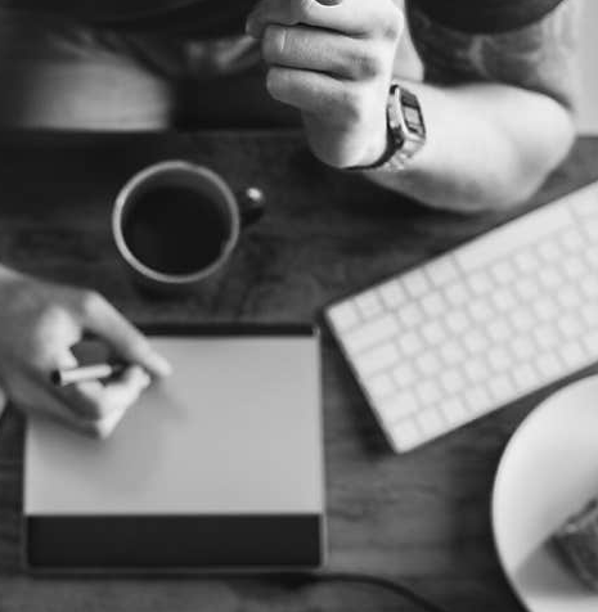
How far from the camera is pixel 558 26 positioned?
0.88 metres

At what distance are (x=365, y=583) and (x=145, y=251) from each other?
303 mm

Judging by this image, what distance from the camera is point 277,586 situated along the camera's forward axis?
858 mm

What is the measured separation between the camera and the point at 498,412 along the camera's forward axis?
893 mm

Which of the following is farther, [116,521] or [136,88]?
[136,88]

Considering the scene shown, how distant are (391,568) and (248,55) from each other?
18.1 inches

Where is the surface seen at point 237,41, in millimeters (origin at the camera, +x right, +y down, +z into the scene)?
(-53, -227, 975)

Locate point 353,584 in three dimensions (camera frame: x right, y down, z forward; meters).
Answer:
(0.04, 0.21, 0.86)

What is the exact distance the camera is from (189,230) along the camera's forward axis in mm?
852

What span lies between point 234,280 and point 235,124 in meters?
0.21

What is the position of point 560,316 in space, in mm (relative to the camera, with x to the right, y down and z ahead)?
(202, 9, 896)

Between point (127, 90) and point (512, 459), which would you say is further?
point (127, 90)

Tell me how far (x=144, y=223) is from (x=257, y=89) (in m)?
0.23

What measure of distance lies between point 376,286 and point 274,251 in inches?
3.3

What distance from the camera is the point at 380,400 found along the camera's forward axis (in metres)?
0.88

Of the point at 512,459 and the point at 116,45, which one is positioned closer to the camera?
the point at 512,459

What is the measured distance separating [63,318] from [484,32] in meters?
0.38

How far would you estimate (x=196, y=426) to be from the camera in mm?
860

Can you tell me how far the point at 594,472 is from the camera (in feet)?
2.85

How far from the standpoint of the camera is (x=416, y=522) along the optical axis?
875 millimetres

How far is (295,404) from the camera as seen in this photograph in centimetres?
87
